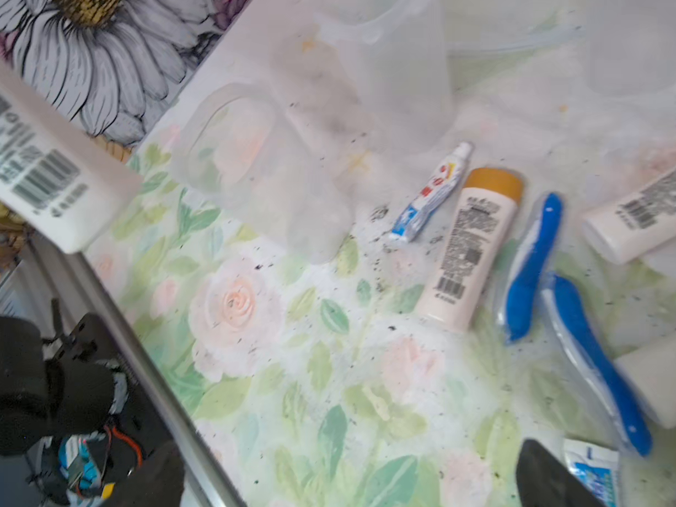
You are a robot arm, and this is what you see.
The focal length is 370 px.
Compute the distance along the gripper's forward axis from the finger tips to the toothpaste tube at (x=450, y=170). 23.8 cm.
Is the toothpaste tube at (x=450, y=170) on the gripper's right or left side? Right.
